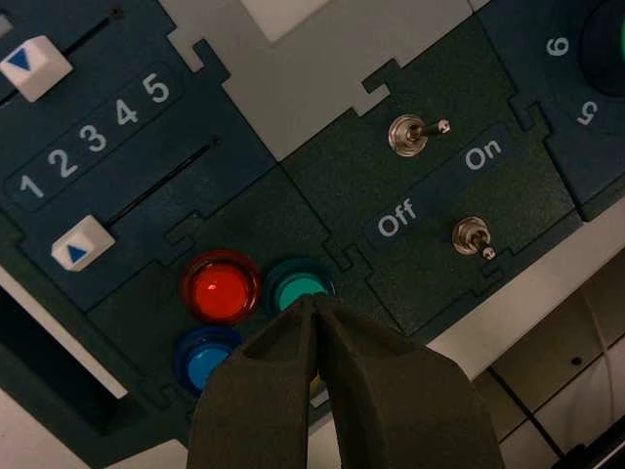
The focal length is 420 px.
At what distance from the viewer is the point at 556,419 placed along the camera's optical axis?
1.331ft

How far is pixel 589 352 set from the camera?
40.4 centimetres

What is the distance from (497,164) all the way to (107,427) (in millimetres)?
206

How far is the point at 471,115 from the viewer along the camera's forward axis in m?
0.180

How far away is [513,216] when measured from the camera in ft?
0.637

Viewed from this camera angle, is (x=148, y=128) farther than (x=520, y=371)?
No

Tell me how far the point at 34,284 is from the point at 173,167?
2.79 inches

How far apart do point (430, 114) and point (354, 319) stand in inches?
4.21

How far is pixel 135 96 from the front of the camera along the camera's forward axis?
15.1cm

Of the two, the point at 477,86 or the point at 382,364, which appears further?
the point at 477,86

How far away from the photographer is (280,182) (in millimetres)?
169

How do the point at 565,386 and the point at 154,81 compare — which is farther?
the point at 565,386

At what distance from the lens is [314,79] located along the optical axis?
0.165 meters

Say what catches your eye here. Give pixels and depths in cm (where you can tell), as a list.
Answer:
- red button (221, 287): 16.5 cm
- blue button (202, 358): 17.0 cm
- green button (300, 289)

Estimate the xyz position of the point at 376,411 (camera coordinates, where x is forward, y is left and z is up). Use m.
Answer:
(0.073, -0.011, -0.030)

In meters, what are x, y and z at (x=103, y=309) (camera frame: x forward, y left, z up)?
(0.164, 0.084, -0.030)

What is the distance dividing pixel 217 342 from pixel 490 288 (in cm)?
12.6

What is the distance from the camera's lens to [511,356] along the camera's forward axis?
0.394 m
